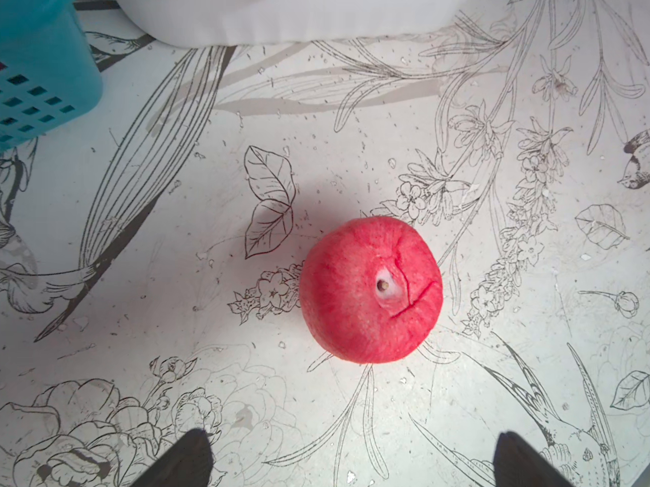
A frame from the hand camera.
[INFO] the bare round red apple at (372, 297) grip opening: 0.07 m.
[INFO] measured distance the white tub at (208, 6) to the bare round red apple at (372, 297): 0.16 m.
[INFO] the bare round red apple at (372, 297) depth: 0.15 m.
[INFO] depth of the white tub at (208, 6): 0.17 m.
